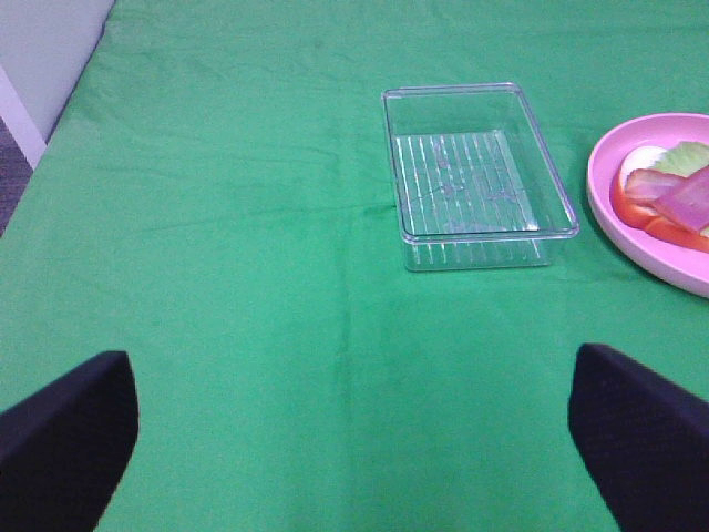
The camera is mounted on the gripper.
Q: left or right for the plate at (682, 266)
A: right
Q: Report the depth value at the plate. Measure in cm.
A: 43.9 centimetres
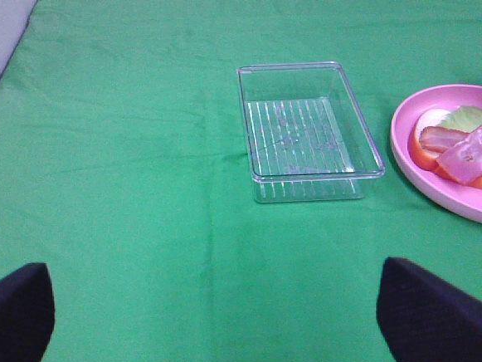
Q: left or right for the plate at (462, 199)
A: right
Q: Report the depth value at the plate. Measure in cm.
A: 43.9 centimetres
